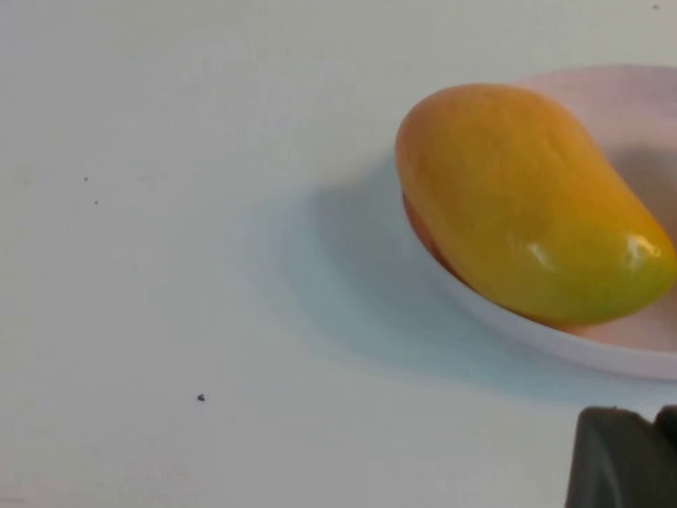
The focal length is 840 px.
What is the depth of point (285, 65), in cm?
46.4
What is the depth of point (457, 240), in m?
0.284
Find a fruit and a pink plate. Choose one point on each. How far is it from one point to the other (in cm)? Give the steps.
Fruit: at (515, 195), depth ≈ 26.9 cm
Pink plate: at (654, 116), depth ≈ 38.4 cm
Difference in the image plane ≈ 10.2 cm
Depth difference = 38.4 - 26.9 = 11.5 cm
Distance = sqrt(difference in the image plane^2 + depth difference^2) = sqrt(10.2^2 + 11.5^2) = 15.4 cm
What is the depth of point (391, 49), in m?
0.470
